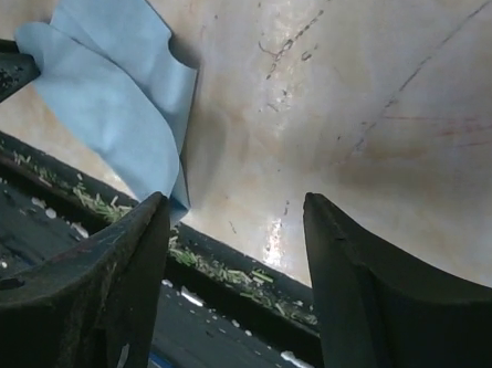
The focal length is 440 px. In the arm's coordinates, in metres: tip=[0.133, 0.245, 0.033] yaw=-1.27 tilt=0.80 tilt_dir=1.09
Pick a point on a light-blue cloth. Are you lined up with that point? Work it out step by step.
Light-blue cloth: at (113, 83)
Where the gripper would land if it went straight down: (277, 176)
Gap right in the image ≈ -0.092 m
Gap up in the image ≈ 0.025 m
Image right, in the arm's axes = (cos(yaw), sin(yaw)) = (cos(-1.27), sin(-1.27)) = (0.296, -0.955)
Image up, in the arm's axes = (-sin(yaw), cos(yaw)) = (0.955, 0.296)
Move = gap right × image right + gap up × image up = -0.092 × (0.296, -0.955) + 0.025 × (0.955, 0.296) = (-0.003, 0.095) m
Goal = tip + move = (0.133, 0.245) + (-0.003, 0.095) = (0.130, 0.340) m
Distance to move = √((-0.003)² + 0.095²) = 0.095 m
Lined up (within 0.02 m)? 0.095 ≥ 0.02, so no
